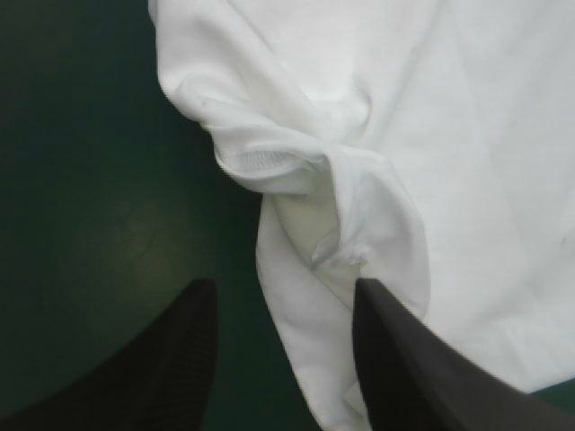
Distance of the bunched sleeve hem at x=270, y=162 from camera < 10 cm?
no
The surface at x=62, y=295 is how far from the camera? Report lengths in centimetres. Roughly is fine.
roughly 22 cm
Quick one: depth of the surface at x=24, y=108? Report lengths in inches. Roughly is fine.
roughly 8 in
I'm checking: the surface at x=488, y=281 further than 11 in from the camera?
no
